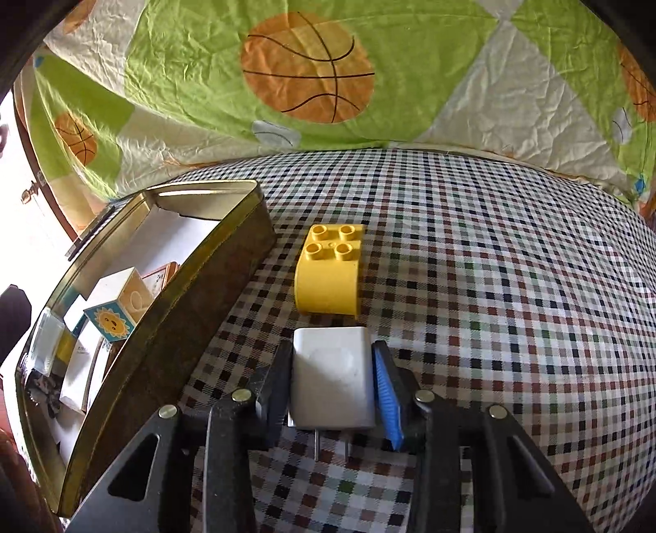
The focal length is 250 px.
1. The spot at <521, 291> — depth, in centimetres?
13.8 cm.
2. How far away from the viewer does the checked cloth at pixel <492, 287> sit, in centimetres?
14.5 cm.
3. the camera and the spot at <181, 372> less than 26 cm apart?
Yes.
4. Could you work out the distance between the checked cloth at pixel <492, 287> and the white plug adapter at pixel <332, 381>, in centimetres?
12.4 cm.
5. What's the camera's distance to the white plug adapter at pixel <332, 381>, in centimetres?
9.9 cm.
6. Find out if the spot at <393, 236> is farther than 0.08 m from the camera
Yes.
